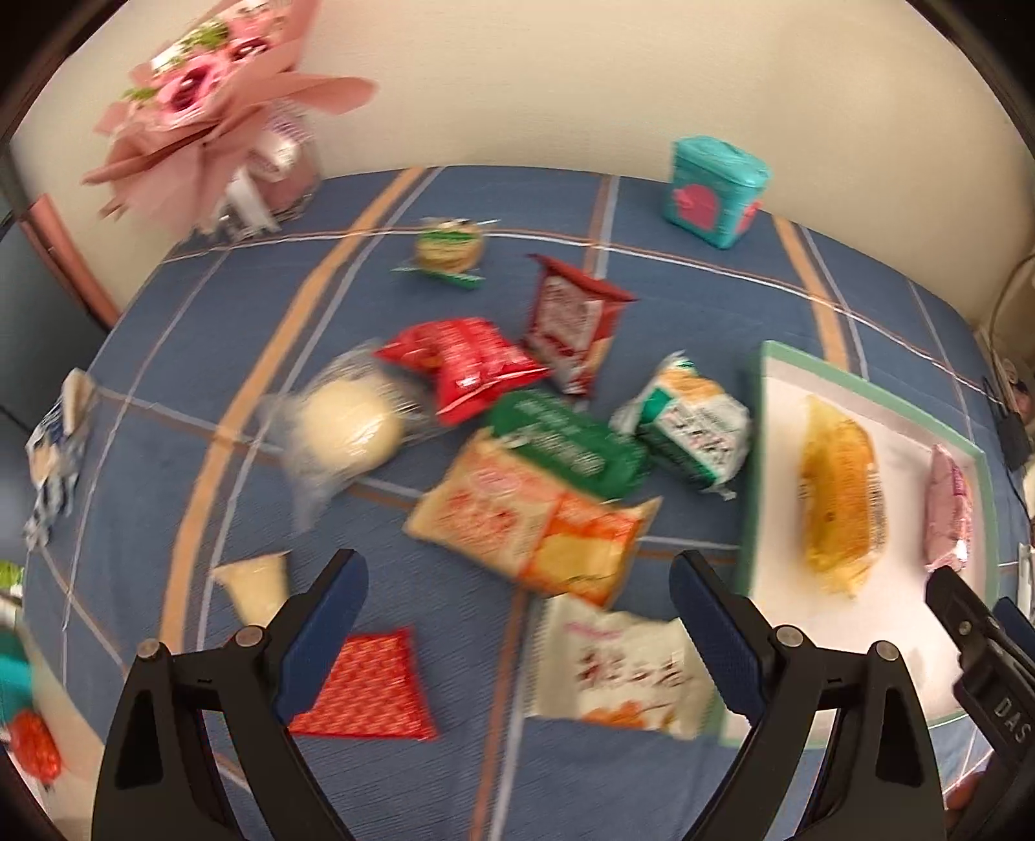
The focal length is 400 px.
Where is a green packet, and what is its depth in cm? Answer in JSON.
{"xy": [570, 447], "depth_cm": 17.9}
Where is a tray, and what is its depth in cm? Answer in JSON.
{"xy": [761, 467], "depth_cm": 18.4}
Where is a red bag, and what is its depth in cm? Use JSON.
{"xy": [460, 366], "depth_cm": 19.3}
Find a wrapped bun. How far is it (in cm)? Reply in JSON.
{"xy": [350, 427], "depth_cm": 18.9}
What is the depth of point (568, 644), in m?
0.154
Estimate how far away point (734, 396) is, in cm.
22.9
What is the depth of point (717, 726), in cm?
13.2
